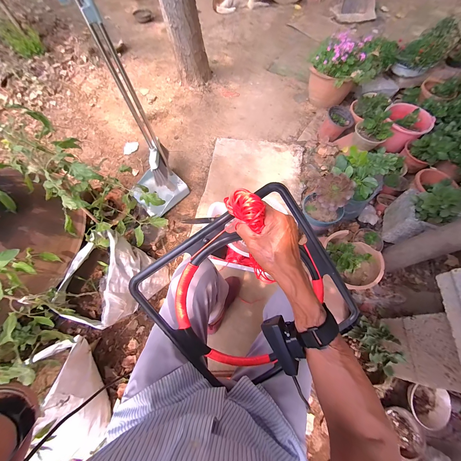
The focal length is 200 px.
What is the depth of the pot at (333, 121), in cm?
123.8
